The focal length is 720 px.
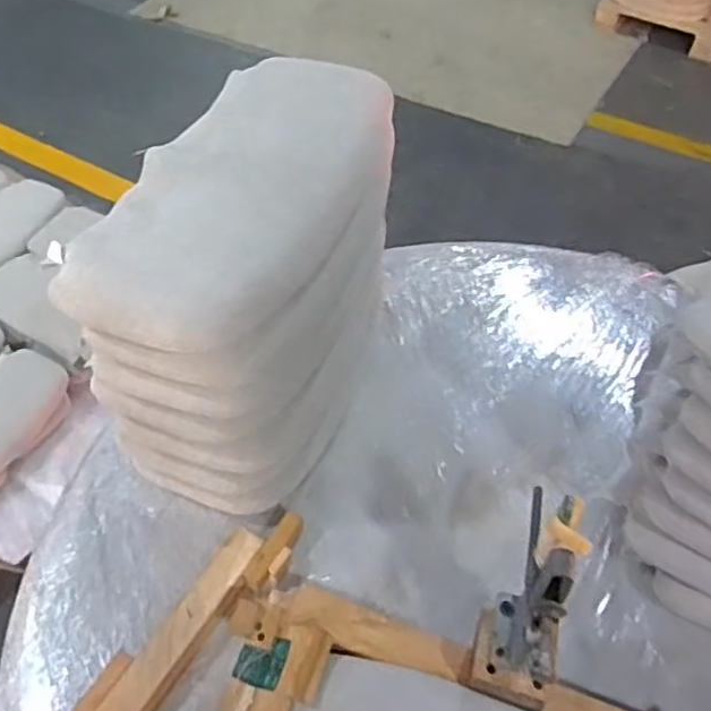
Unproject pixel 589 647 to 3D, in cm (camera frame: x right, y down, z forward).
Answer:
(24.4, 30.3, 80.6)

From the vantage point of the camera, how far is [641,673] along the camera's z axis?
0.796 m

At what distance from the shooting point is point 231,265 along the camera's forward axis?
0.613 metres

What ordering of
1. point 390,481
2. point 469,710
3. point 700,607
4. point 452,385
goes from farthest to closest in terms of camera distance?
point 452,385 > point 390,481 > point 700,607 > point 469,710

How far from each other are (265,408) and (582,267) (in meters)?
0.664

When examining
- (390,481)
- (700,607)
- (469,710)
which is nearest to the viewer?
(469,710)

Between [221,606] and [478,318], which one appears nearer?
[221,606]

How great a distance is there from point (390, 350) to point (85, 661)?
0.533 metres

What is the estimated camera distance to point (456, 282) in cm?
114.4

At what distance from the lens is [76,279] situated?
0.625 metres

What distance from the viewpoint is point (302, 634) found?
731mm

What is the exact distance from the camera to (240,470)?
2.551ft

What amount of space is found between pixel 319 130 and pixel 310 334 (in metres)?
0.218

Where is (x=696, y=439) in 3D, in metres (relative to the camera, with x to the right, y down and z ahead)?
(0.286, 0.068, 0.630)

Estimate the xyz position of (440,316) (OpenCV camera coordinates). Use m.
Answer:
(0.126, -0.063, 1.085)

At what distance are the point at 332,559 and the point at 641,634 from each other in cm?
33.7

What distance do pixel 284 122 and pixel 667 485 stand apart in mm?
525

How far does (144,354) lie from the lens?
64.0 cm

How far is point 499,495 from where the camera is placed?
91.3 cm

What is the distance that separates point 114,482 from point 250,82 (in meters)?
0.524

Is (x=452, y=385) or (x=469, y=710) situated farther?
(x=452, y=385)

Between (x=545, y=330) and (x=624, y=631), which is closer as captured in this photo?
(x=624, y=631)

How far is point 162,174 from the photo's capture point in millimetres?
729
